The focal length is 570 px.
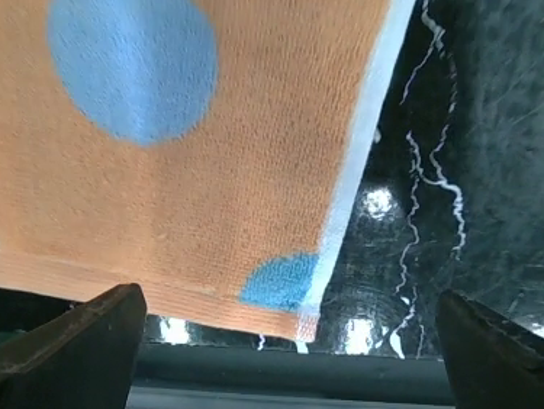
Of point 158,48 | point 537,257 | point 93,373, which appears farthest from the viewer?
point 537,257

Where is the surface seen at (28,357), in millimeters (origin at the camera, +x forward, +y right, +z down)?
(94, -41, 26)

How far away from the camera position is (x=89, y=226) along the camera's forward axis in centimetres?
17.3

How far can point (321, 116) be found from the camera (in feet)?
0.499

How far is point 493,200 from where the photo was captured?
0.164 meters

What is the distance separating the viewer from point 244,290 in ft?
0.592

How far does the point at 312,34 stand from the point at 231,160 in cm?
4.1

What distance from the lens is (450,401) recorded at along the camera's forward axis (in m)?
0.205

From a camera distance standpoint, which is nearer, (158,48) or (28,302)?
(158,48)

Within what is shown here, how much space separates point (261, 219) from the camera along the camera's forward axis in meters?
0.169

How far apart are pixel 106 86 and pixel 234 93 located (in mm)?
34

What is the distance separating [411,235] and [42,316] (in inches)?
4.92

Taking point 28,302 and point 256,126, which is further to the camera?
point 28,302

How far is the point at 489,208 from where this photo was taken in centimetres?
16.5

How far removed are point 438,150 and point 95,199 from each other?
0.101 meters

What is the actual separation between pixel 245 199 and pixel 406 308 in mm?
65

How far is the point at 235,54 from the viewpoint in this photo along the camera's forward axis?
0.147m

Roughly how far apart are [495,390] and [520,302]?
0.268 feet

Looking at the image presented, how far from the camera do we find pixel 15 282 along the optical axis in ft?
0.602

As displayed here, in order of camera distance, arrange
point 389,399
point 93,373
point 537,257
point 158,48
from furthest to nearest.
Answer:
point 389,399, point 537,257, point 158,48, point 93,373

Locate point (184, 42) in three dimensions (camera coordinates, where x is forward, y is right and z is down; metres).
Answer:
(0.146, -0.022, -0.041)

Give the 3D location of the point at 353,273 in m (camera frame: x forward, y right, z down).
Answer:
(0.178, 0.026, 0.022)
